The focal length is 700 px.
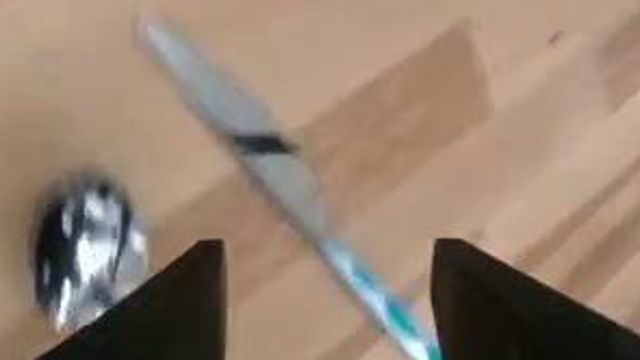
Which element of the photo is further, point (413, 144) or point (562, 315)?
point (413, 144)

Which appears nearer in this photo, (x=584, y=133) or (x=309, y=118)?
(x=309, y=118)

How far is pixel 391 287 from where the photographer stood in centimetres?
31.9

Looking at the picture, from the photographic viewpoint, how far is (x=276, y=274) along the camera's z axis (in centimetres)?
28.3

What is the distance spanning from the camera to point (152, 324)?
0.075m

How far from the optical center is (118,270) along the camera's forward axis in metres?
0.235

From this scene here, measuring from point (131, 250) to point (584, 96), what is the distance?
0.829 ft

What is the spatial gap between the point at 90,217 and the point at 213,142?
55mm

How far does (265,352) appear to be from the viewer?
28.7cm

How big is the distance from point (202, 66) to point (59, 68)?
0.050 metres

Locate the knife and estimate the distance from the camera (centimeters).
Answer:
(280,176), 27.5 centimeters

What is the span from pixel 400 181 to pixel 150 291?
23.3 centimetres

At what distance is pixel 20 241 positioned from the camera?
0.224 metres

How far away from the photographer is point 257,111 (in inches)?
10.38

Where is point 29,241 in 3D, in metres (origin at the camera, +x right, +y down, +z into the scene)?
(-0.096, 0.020, 0.225)

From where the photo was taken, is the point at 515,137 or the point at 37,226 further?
the point at 515,137

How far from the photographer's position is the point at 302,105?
275mm

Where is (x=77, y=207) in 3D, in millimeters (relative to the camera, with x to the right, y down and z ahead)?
(-78, 9, 220)
